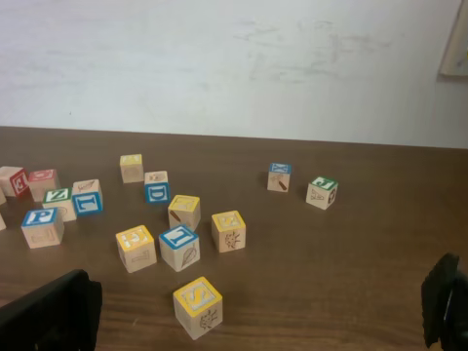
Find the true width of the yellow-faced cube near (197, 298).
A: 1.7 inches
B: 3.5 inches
A: 1.7 inches
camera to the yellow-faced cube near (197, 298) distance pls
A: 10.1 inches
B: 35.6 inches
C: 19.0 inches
A: 10.1 inches
